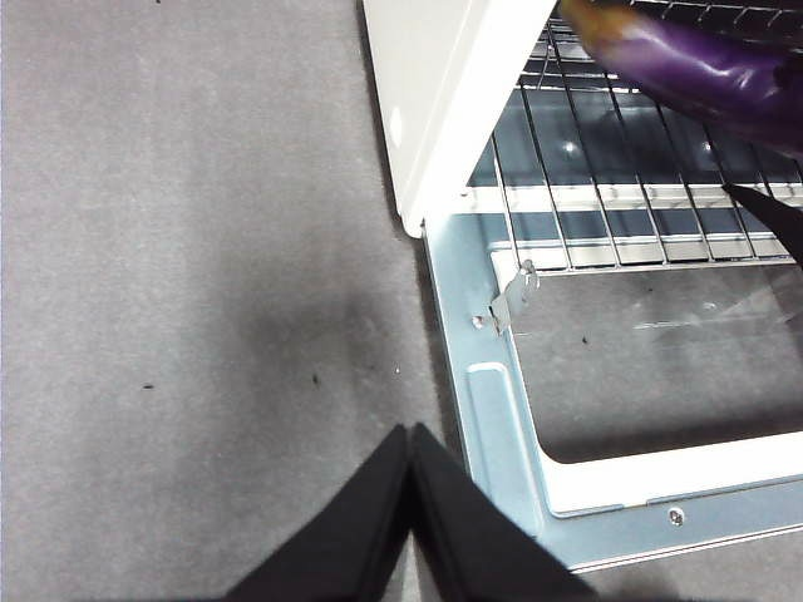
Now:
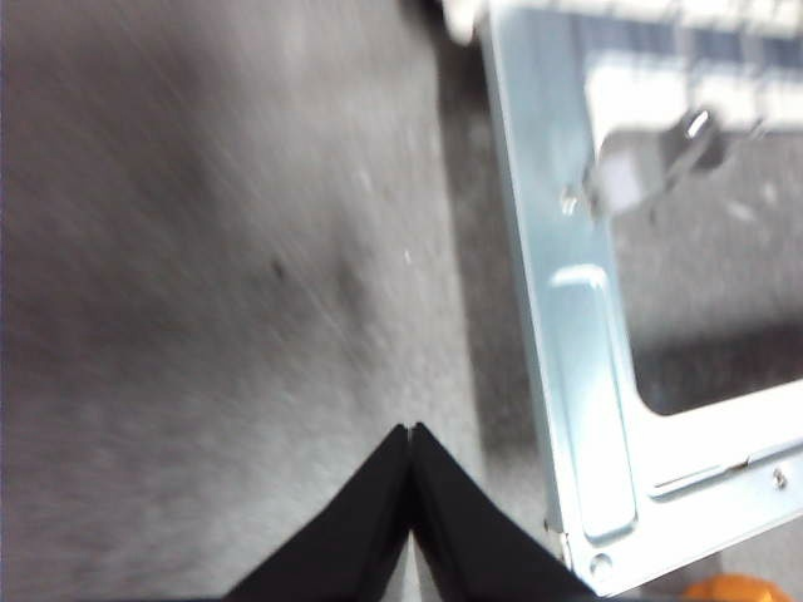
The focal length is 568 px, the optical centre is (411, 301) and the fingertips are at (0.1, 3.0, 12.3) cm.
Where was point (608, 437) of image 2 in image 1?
[516, 471]
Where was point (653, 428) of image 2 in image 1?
[554, 470]
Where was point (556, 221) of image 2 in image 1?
[471, 334]
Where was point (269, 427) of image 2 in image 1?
[306, 477]
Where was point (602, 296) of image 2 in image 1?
[506, 379]
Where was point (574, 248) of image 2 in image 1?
[484, 351]
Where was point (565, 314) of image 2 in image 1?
[479, 389]
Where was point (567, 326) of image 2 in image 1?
[481, 396]
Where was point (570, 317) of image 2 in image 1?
[483, 391]
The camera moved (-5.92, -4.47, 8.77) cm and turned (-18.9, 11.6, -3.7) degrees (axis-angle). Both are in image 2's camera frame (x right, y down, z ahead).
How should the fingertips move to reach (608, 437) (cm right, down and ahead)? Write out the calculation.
In image 1: (516, 471)
Lens distortion: small
With the camera's turn undone = (516, 471) rotated by (18.9, -11.6, 3.7) degrees = (392, 280)
Parallax in x = 392 - 608 = -216 px
Pixels from centre = 392 - 411 = -19 px
Depth = (focal length · move right - pixels from centre · move ahead) / parallax = (568 · (-5.92) - (-19) · 8.77) / (-216) = (-3362.56 - (-166.63)) / (-216) = -3195.93 / (-216) = 14.8 cm
Right of the camera = (x - centre x) · depth / focal length = (608 - 411) · 14.8 / 568 = 5.1 cm
Down from the camera = (y - centre y) · depth / focal length = (437 - 301) · 14.8 / 568 = 3.5 cm
From the fingertips = (right, down, depth) - fingertips = (5.1, 3.5, 14.8) - (0.1, 3.0, 12.3) = (5.0, 0.5, 2.5) cm
Would closing now pinch that exact spot? no
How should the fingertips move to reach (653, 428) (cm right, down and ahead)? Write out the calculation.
In image 1: (554, 470)
Lens distortion: small
With the camera's turn undone = (554, 470) rotated by (18.9, -11.6, 3.7) degrees = (427, 280)
Parallax in x = 427 - 653 = -226 px
Pixels from centre = 427 - 411 = 16 px
Depth = (focal length · move right - pixels from centre · move ahead) / parallax = (568 · (-5.92) - 16 · 8.77) / (-226) = (-3362.56 - 140.32) / (-226) = -3502.88 / (-226) = 15.5 cm
Right of the camera = (x - centre x) · depth / focal length = (653 - 411) · 15.5 / 568 = 6.6 cm
Down from the camera = (y - centre y) · depth / focal length = (428 - 301) · 15.5 / 568 = 3.5 cm
From the fingertips = (right, down, depth) - fingertips = (6.6, 3.5, 15.5) - (0.1, 3.0, 12.3) = (6.5, 0.5, 3.2) cm
Would closing now pinch that exact spot? no
